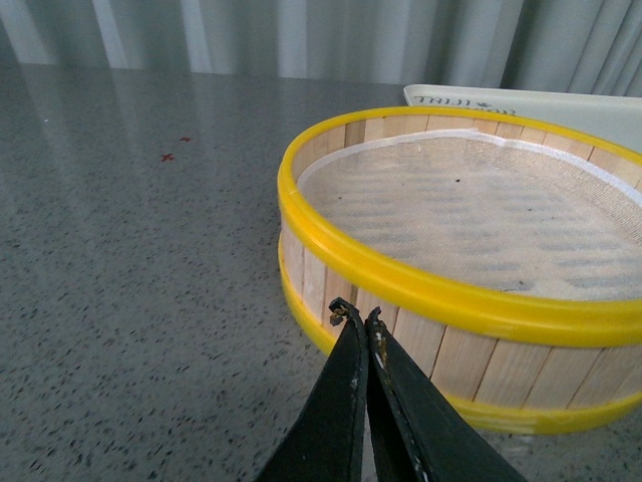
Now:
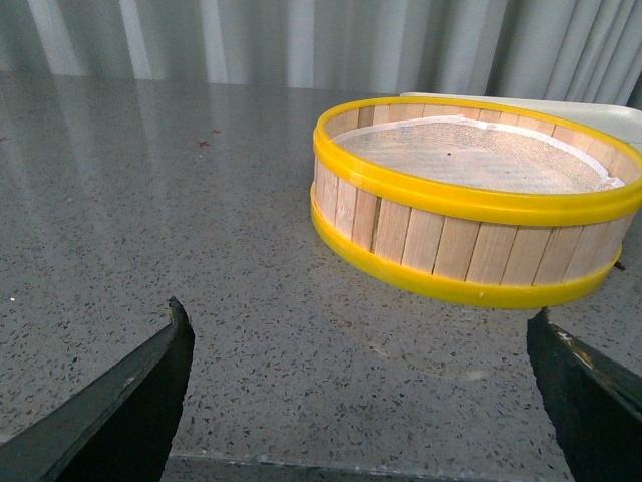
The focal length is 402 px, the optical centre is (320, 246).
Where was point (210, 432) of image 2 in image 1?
out of view
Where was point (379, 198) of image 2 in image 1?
[354, 286]
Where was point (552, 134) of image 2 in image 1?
[588, 158]
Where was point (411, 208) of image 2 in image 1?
[398, 307]
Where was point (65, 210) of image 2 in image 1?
out of view
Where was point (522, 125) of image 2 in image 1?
[549, 143]
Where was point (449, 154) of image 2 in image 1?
[458, 180]
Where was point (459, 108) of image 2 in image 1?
[472, 120]
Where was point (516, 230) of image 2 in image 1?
[549, 350]
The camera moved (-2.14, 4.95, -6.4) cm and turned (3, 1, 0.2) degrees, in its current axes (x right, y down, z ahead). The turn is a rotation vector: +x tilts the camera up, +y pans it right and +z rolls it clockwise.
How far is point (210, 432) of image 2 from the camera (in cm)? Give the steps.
Same point in image 1: out of view, so can't triangulate
Depth by eye ≈ 15.2 cm
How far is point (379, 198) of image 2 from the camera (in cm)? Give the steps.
Same point in image 1: (354, 286)
Lens distortion: small
Corrected for the turn = (354, 286) rotated by (-3, -1, -0.2) degrees = (347, 307)
Parallax in y = 307 − 198 = 109 px
Pixels from centre = 307 − 246 = 61 px
Depth = (focal length × move down − pixels from centre × move ahead) / parallax = (402 × 4.95 − 61 × (-6.4)) / 109 = (1989.9 − (-390.4)) / 109 = 2380.3 / 109 = 21.8 cm
